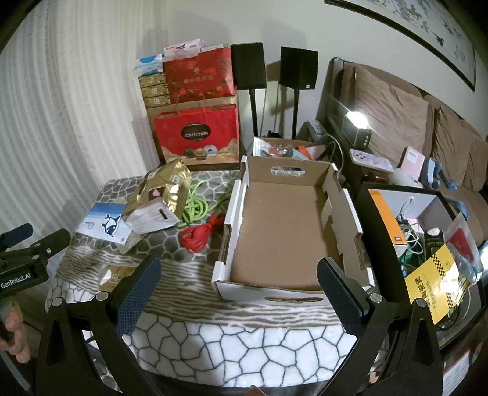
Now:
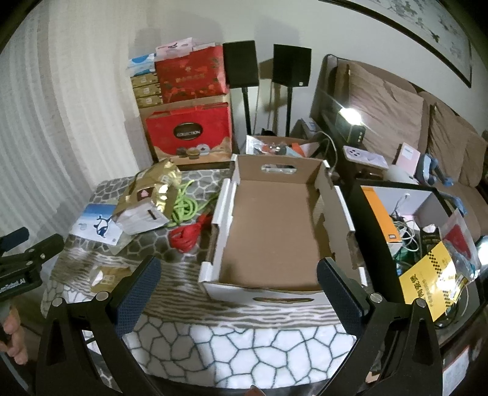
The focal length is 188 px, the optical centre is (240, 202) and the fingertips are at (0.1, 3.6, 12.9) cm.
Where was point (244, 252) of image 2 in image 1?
[254, 252]
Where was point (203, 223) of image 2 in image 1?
[214, 224]
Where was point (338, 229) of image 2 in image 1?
[346, 231]
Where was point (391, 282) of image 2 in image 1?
[397, 283]
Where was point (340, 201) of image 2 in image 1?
[349, 204]
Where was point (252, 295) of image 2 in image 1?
[262, 294]
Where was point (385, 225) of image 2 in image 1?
[391, 227]
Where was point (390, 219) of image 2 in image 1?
[395, 222]
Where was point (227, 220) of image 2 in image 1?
[238, 221]
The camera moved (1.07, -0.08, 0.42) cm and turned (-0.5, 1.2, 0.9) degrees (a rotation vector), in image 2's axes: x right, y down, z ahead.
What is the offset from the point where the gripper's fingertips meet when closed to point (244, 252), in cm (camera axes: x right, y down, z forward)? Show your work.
Same point in image 1: (254, 252)
Lens distortion: small
Without the rotation = (254, 252) rotated by (0.5, -1.2, -0.9) degrees = (251, 250)
Shift in x = 251 − 244 = 7 px, too small to triangulate
Estimated depth ≈ 26.5 cm
Right of the camera ≈ 0.6 cm
Down from the camera ≈ 7.2 cm
From the fingertips = (right, down, depth) − fingertips = (0.6, 7.2, 26.5) − (0.1, 3.6, 12.9) = (0.5, 3.6, 13.6) cm
Would the fingertips close on that exact spot? no
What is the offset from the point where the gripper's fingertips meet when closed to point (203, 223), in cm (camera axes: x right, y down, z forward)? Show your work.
Same point in image 1: (214, 224)
Lens distortion: small
Without the rotation = (214, 224) rotated by (0.5, -1.2, -0.9) degrees = (210, 223)
Shift in x = 210 − 203 = 7 px, too small to triangulate
Estimated depth ≈ 29.0 cm
Right of the camera = (x − centre x) × depth ÷ focal length = (203 − 240) × 29.0 ÷ 188 = -5.7 cm
Down from the camera = (y − centre y) × depth ÷ focal length = (223 − 202) × 29.0 ÷ 188 = 3.2 cm
From the fingertips = (right, down, depth) − fingertips = (-5.7, 3.2, 29.0) − (0.1, 3.6, 12.9) = (-5.8, -0.4, 16.1) cm
Would the fingertips close on that exact spot? no
